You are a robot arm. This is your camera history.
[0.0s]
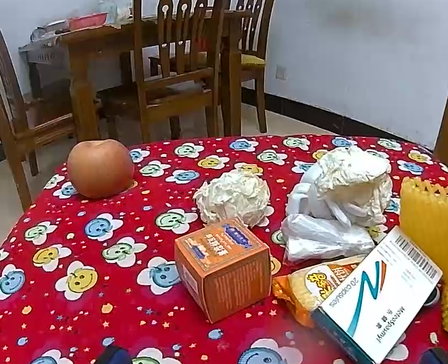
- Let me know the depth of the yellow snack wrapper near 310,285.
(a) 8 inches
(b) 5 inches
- a
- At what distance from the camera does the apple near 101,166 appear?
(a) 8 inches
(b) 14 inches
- b
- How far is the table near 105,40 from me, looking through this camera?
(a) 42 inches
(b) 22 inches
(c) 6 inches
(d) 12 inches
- a
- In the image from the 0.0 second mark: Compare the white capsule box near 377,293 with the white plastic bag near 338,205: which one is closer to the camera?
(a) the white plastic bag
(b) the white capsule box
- b
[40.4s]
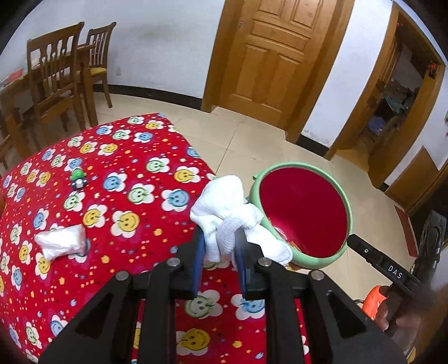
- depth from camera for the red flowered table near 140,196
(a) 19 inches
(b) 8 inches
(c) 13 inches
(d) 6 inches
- b
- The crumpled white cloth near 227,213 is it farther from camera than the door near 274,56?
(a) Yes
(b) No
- b
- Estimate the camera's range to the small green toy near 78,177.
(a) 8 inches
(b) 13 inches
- a
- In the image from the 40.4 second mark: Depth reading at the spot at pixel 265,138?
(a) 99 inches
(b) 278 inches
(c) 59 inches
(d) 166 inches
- c
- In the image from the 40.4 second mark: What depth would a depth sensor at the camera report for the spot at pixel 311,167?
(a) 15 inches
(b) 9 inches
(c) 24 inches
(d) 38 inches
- a
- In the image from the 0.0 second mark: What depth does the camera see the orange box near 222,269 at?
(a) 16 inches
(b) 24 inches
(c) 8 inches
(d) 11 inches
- c
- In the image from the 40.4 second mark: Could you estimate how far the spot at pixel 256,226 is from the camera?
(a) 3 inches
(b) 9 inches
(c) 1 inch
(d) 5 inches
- d
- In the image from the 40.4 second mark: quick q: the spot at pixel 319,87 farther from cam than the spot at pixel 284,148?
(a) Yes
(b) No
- b
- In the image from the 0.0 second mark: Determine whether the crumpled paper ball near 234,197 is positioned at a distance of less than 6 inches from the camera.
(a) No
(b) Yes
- a
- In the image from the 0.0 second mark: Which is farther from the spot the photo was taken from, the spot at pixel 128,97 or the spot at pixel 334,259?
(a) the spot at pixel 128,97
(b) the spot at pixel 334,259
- a
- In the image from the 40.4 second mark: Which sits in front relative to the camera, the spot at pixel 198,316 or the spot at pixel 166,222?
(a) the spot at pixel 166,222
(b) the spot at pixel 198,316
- b
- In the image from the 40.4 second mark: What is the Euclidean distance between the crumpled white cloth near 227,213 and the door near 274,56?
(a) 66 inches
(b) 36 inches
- a
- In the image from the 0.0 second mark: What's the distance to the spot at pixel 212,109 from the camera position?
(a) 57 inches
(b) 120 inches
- a
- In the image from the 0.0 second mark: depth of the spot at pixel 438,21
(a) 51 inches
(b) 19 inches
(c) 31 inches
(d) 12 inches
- a
